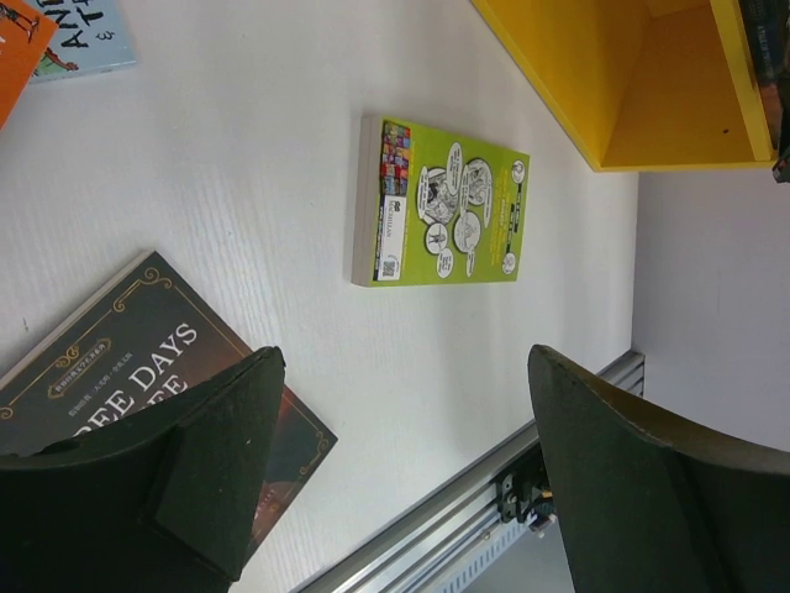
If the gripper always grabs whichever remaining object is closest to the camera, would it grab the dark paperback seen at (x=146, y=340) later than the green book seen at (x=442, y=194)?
No
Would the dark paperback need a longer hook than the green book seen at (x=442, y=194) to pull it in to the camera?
No
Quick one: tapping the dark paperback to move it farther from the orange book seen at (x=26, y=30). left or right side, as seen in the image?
Left
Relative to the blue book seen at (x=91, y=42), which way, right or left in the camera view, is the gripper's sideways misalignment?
Right
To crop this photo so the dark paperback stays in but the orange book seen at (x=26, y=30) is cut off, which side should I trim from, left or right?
Left
